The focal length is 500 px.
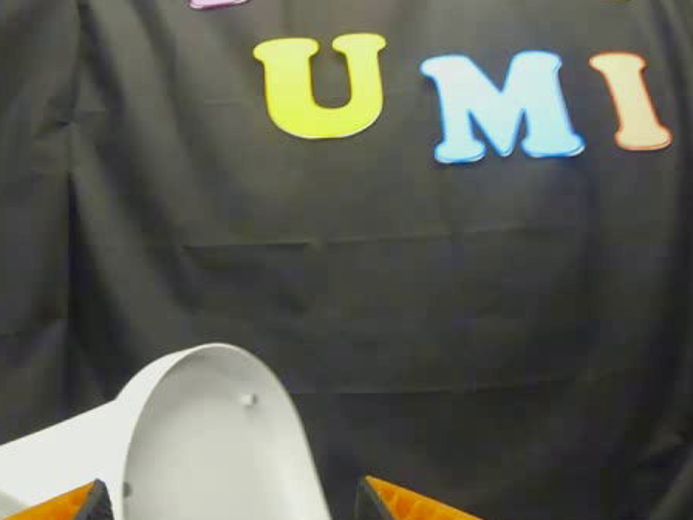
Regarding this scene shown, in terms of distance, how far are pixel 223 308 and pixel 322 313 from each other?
231 millimetres

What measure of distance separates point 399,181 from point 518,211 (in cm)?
28.2

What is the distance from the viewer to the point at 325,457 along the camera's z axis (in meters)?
1.14

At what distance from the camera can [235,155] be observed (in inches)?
43.51

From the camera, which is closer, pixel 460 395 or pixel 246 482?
pixel 246 482

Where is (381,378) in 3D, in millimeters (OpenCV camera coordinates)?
(87, 308, 1116)

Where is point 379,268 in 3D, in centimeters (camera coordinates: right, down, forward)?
(7.5, 2.1, 110.7)

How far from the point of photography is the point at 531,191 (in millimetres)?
1074

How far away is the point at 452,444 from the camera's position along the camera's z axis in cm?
111.0

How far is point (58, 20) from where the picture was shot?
979 mm

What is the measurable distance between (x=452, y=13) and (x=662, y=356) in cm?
109.9

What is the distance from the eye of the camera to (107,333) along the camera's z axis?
1.10m

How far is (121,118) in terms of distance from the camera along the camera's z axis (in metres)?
1.07

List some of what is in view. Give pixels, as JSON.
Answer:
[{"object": "tank", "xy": [6, 485]}]

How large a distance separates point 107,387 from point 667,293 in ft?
4.69

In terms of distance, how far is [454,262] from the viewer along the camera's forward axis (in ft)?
3.59

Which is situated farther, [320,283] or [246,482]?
[320,283]
